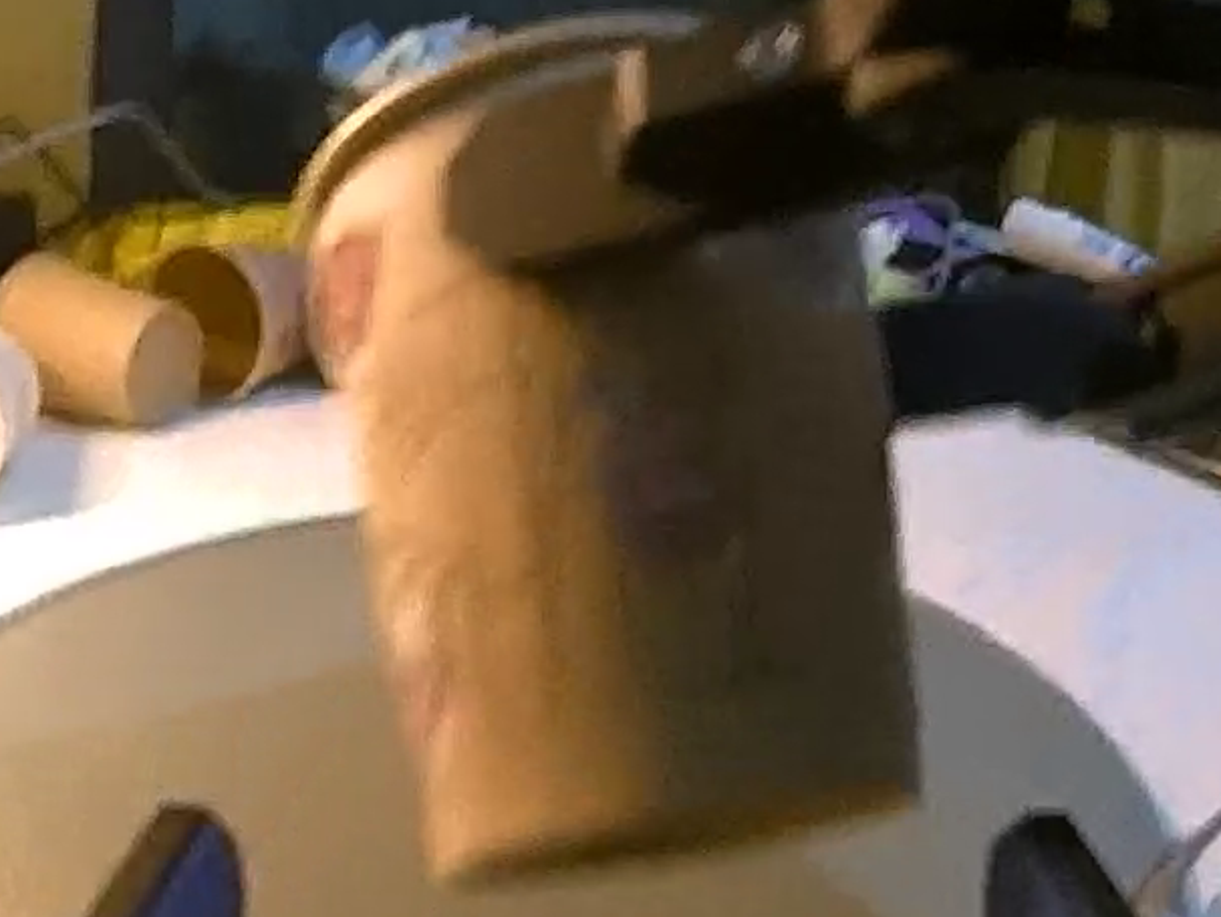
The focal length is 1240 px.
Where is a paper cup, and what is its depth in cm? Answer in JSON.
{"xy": [627, 472], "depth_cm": 11.3}
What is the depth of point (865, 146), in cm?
9.7
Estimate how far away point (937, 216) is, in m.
0.73
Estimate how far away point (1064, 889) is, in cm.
10.0
